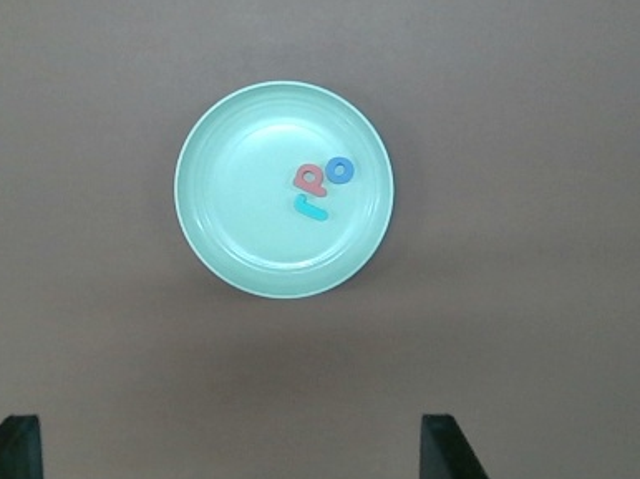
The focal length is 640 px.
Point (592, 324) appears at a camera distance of 631 millimeters.
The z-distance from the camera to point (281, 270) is 605 millimeters.
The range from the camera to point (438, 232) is 612 millimeters.
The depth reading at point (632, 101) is 593 millimeters.
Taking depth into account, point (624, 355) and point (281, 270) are 335 millimeters apart.
